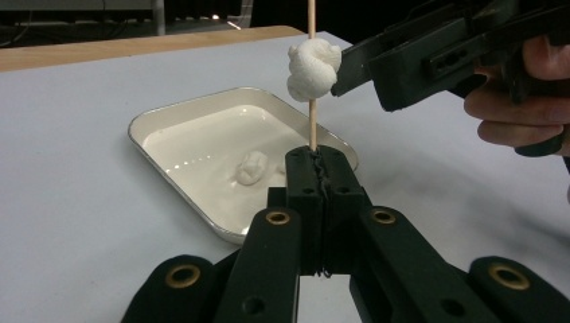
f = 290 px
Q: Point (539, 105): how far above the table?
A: 116 millimeters
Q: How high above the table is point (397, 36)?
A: 124 millimeters
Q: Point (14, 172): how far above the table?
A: 0 millimeters
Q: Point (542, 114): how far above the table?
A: 112 millimeters
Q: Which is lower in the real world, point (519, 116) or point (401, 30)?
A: point (519, 116)
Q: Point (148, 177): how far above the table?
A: 0 millimeters
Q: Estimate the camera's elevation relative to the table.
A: 166 millimeters
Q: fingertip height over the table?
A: 91 millimeters
